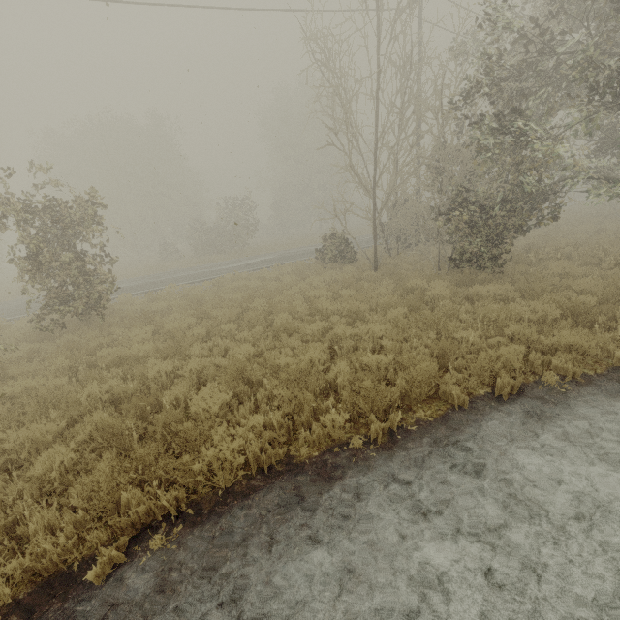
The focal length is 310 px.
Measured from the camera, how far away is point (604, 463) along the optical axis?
3.90 metres

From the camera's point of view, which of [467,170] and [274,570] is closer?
[274,570]

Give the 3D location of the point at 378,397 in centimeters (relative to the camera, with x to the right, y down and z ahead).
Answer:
(106, 136, 482)

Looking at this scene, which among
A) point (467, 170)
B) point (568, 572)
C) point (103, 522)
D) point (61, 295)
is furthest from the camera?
point (467, 170)

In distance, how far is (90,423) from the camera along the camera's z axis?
4.95m

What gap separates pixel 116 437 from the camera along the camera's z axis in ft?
15.8

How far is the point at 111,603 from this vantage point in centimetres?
305

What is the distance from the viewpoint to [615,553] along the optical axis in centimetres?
304

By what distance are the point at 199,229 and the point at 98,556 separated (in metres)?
28.6

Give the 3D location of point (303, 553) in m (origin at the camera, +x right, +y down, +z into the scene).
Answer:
(-0.07, 2.60, 3.31)

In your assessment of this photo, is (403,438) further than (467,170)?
No

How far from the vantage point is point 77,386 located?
21.7 ft

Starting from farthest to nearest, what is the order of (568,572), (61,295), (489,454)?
(61,295)
(489,454)
(568,572)

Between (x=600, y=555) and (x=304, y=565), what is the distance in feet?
9.54

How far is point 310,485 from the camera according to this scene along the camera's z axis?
13.2 feet

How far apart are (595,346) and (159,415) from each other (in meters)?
8.21

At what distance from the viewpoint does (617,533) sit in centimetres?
319

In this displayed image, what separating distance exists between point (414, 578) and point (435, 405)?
262 cm

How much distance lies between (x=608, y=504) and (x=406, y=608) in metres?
2.59

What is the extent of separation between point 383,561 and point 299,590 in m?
0.87

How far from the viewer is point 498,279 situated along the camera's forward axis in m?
10.4
